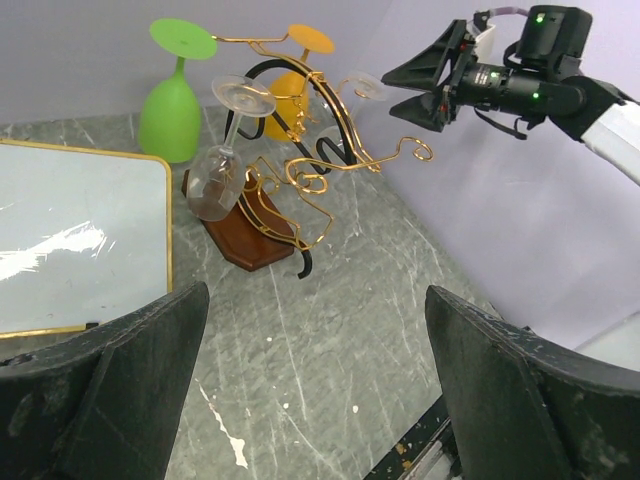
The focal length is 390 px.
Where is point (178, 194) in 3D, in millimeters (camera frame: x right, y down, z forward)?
(-232, -79, 645)

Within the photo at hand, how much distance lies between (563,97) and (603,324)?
0.499m

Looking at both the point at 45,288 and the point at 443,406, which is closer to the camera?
the point at 45,288

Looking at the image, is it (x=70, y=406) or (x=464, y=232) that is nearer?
(x=70, y=406)

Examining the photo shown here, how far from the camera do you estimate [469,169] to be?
2.696 ft

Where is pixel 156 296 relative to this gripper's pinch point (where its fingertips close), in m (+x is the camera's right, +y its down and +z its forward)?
(-0.206, 0.049, 0.343)

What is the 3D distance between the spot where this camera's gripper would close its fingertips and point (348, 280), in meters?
0.554

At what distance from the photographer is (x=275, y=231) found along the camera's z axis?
0.669m

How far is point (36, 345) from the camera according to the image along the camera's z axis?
17.31 inches

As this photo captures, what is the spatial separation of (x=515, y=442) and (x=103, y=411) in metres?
0.084

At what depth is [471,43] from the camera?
1.694 ft

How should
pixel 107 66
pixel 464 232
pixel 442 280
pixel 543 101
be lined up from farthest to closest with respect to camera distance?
pixel 464 232, pixel 442 280, pixel 107 66, pixel 543 101

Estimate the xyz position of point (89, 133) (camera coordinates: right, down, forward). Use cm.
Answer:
(-37.8, -18.0, 64.0)

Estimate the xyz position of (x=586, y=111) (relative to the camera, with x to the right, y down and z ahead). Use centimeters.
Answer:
(30.1, -14.8, 43.6)

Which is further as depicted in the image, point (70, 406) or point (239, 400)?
point (239, 400)

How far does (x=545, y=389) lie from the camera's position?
0.071 meters

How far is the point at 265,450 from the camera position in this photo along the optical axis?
0.481 m

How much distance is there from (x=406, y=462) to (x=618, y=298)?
1.593 ft

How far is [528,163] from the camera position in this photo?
738 mm

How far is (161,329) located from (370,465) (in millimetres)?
519

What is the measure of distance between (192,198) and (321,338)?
28.5 cm

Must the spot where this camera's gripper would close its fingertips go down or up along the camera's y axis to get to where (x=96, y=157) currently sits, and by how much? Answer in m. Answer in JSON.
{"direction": "up", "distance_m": 0.120}

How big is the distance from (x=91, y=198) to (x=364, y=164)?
1.061 feet

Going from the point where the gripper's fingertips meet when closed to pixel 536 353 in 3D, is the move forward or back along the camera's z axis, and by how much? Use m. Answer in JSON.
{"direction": "back", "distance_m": 0.065}

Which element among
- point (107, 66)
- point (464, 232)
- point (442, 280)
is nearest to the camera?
point (107, 66)

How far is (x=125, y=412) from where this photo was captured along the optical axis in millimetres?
87

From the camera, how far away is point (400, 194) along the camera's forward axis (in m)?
0.953
